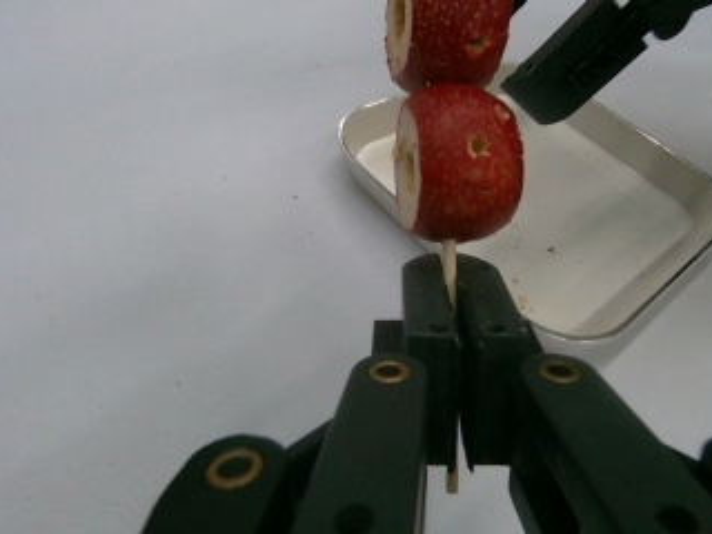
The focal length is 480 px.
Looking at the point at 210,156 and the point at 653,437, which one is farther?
the point at 210,156

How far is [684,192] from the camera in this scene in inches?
9.15

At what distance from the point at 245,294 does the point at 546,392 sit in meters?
0.13

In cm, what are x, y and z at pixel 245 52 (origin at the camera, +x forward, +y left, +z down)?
(28.5, 6.3, -12.4)

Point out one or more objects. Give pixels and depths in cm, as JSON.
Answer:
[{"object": "shallow white rectangular tray", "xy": [693, 201], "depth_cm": 22.9}, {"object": "skewer", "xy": [448, 268], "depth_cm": 9.4}]

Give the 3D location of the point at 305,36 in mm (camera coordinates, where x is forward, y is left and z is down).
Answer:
(303, 31, -143)

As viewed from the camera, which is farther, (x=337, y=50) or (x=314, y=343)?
(x=337, y=50)

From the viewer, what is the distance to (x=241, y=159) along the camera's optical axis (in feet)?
0.74

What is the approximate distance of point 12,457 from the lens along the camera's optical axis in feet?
0.46

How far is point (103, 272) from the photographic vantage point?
0.594 ft

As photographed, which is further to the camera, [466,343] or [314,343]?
[314,343]

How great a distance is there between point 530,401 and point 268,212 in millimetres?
161

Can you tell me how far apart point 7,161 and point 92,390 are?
0.12 meters

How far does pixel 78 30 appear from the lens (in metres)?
0.28

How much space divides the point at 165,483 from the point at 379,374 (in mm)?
98

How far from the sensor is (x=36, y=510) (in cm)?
13.3

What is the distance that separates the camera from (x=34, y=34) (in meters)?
0.27

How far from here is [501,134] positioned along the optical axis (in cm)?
8.3
